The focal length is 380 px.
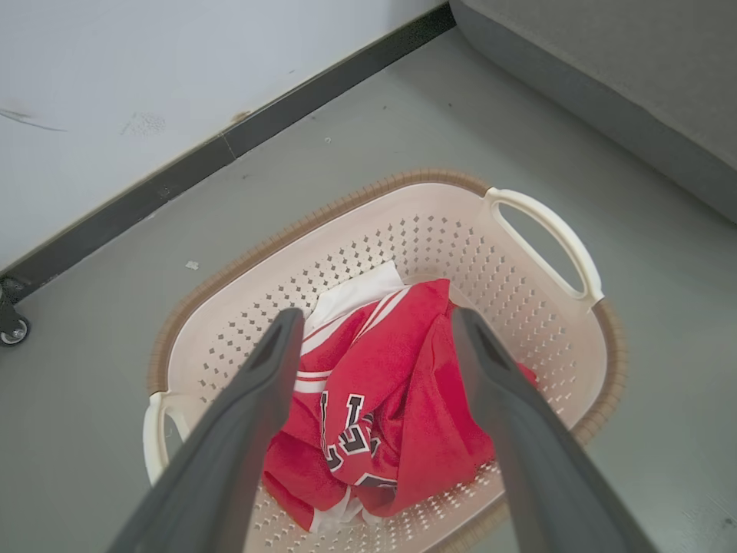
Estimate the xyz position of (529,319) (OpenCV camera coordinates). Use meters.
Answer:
(0.138, 0.037, 0.320)

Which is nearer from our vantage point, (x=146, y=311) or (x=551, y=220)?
(x=551, y=220)

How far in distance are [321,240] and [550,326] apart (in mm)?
196

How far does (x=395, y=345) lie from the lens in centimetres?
31.3

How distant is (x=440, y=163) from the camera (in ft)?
1.665

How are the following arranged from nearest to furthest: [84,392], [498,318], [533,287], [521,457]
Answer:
[521,457] → [533,287] → [498,318] → [84,392]

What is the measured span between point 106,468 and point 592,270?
1.581 ft

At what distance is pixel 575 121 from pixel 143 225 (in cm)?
61.2

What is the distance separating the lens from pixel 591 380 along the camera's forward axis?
24.3 centimetres

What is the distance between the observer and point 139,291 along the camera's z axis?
1.550 feet

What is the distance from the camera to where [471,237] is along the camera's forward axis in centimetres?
33.1

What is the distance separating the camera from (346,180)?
0.513m

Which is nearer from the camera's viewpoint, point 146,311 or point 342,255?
point 342,255

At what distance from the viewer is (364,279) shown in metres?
0.374

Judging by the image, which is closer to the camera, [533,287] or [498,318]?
[533,287]

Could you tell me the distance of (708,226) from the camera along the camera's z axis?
0.431 meters

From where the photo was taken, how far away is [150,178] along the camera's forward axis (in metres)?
0.486

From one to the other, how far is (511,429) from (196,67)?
0.494 meters

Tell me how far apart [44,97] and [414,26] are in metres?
0.488

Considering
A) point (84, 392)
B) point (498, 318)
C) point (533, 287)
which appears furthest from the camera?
point (84, 392)

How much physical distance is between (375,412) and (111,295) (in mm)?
377

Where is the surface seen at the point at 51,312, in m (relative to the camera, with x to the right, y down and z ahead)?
(-0.391, 0.044, 0.474)

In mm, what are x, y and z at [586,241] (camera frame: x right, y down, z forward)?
(261, -41, 440)
